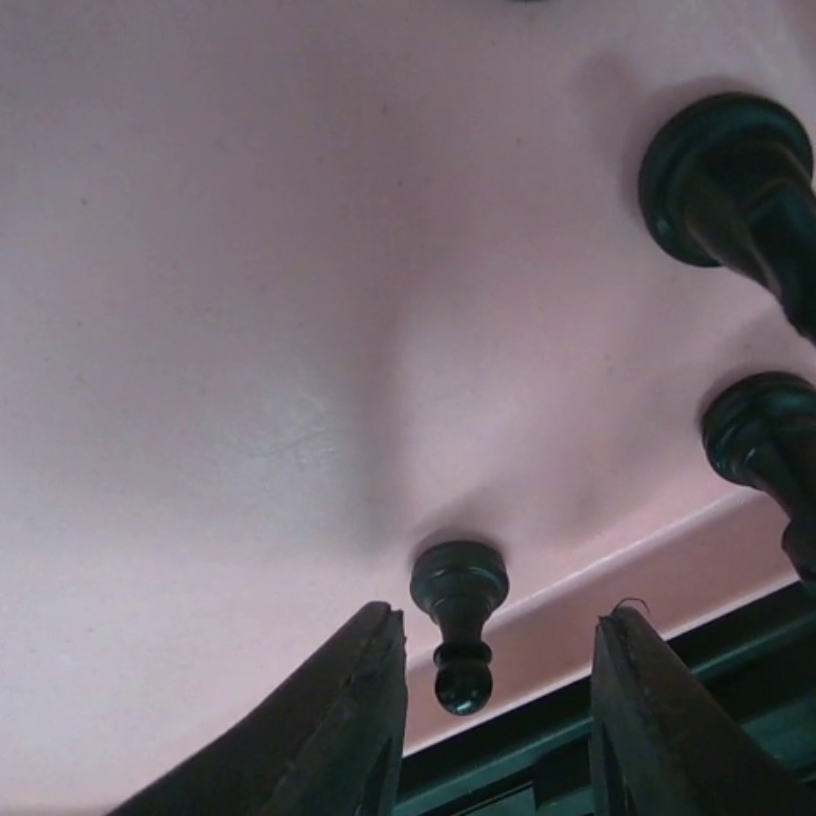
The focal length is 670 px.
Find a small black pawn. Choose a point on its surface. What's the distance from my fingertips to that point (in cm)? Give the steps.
Where the fingertips would meet: at (508, 643), depth ≈ 9.5 cm
Small black pawn: at (459, 577), depth ≈ 10.3 cm
Ahead = object depth - fingertip depth = 10.3 - 9.5 = 0.8 cm
Right of the fingertips ≈ -0.7 cm
Down from the fingertips ≈ -0.7 cm
Distance = √(ahead² + right² + down²) = √(0.8² + (-0.7)² + (-0.7)²) = 1.3 cm
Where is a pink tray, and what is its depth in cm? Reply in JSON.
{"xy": [320, 296], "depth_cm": 7.7}
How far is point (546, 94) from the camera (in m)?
0.07
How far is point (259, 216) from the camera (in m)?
0.07
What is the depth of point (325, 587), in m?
0.11
